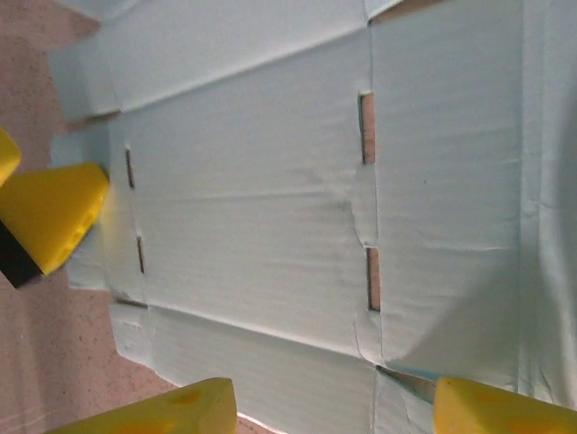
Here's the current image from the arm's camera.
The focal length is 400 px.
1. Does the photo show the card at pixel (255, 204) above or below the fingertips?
Above.
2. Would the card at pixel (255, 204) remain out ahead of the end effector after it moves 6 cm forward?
Yes.
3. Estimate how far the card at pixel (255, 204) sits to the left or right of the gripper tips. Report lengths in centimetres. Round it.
3 cm to the left.
